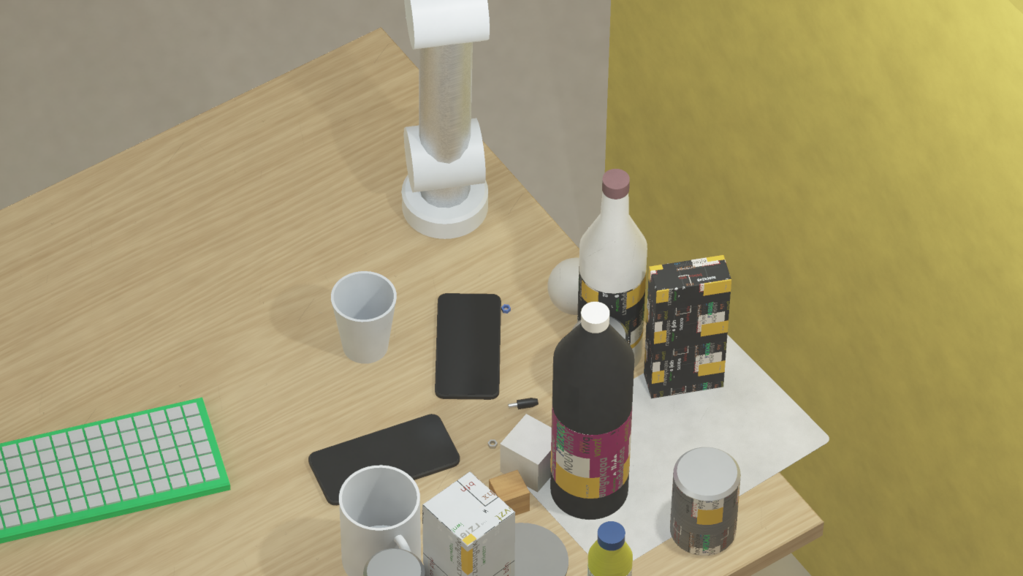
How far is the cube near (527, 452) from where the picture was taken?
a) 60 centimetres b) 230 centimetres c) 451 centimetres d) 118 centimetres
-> c
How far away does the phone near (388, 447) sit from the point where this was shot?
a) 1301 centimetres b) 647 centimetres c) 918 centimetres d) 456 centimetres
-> d
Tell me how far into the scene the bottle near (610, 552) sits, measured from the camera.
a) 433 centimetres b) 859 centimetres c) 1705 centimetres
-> a
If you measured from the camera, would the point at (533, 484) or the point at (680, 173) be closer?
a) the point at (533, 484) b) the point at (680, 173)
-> a
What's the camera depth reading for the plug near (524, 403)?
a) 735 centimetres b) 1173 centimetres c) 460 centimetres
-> c
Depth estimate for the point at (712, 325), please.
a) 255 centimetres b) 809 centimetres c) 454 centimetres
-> c
